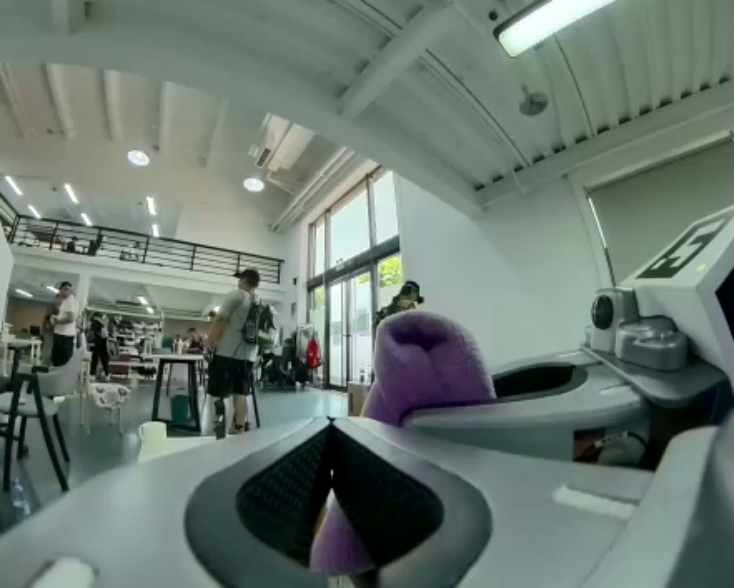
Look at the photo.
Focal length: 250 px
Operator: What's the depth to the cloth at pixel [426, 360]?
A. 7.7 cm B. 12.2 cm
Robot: B.
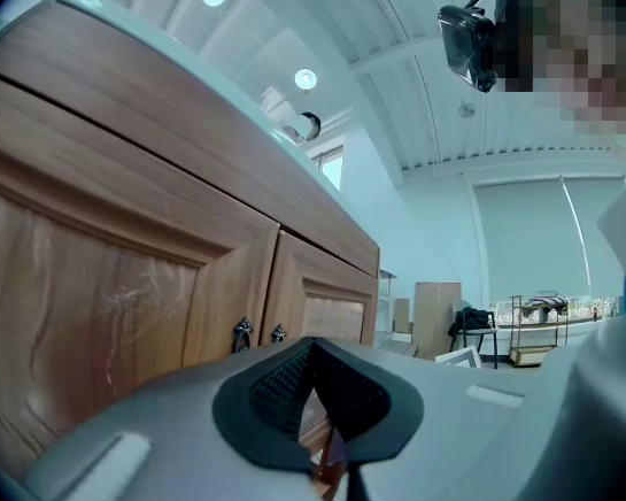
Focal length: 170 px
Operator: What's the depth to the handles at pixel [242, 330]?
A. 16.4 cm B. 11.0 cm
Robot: B.
